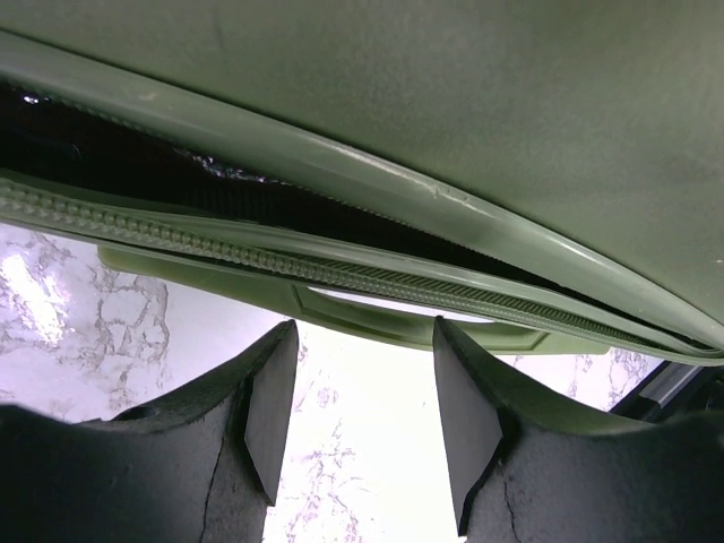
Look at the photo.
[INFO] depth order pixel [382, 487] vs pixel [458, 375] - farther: pixel [382, 487]
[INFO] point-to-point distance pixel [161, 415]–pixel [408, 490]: 24.5 cm
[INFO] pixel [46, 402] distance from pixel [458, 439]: 16.5 cm
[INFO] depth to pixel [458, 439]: 10.6 cm
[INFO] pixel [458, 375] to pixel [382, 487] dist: 19.4 cm
